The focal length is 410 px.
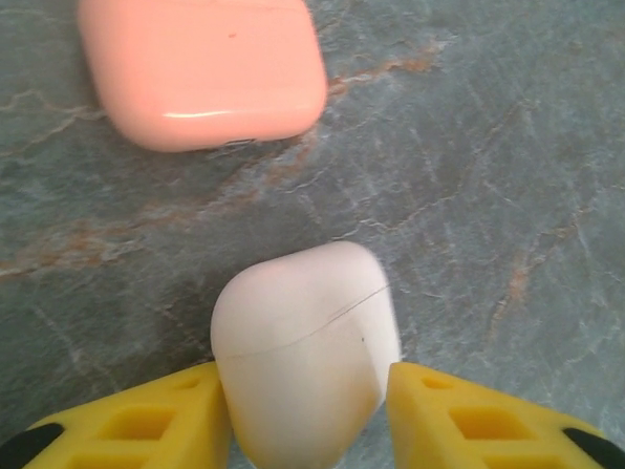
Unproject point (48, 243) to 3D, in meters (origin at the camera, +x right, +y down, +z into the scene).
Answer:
(-0.058, 0.002, 0.089)

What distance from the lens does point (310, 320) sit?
81 millimetres

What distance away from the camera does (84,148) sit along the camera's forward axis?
0.314ft

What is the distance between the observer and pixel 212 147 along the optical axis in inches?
4.09

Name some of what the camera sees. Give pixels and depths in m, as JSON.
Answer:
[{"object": "salmon-pink case", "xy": [201, 56], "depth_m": 0.093}, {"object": "closed white charging case", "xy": [305, 365], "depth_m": 0.077}]

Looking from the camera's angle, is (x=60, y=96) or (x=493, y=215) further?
(x=493, y=215)

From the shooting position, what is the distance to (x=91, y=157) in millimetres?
96

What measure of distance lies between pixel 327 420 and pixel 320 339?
0.049 feet

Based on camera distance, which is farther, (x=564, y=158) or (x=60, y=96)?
(x=564, y=158)

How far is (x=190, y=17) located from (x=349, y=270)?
69 mm

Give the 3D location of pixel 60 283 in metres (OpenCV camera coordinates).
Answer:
(-0.056, 0.011, 0.089)

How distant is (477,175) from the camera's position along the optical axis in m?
0.171

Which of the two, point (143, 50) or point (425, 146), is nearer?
point (143, 50)

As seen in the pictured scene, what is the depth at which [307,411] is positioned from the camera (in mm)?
76

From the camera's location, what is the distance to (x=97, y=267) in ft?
0.308

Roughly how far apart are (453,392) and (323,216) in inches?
2.69

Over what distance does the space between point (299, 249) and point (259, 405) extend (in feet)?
0.180

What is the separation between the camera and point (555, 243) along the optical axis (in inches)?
7.68
